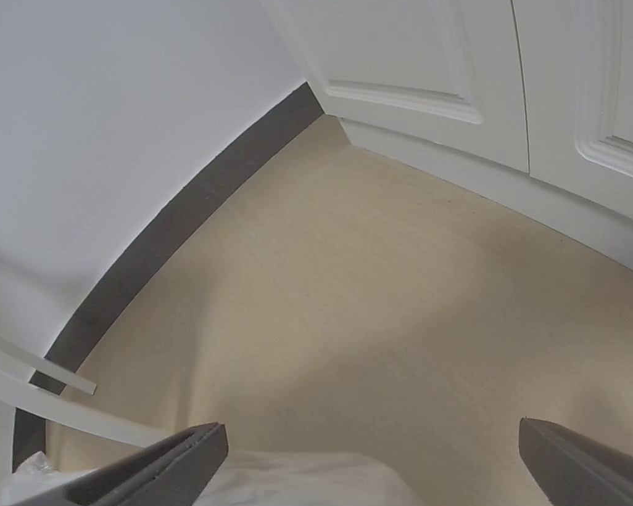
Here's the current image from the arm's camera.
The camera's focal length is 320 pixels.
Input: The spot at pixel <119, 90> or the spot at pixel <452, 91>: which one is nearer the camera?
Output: the spot at pixel <452, 91>
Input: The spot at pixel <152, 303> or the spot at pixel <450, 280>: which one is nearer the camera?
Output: the spot at pixel <450, 280>
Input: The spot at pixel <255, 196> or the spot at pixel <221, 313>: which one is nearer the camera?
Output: the spot at pixel <221, 313>
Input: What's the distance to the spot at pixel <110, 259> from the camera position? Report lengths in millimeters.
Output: 672 mm
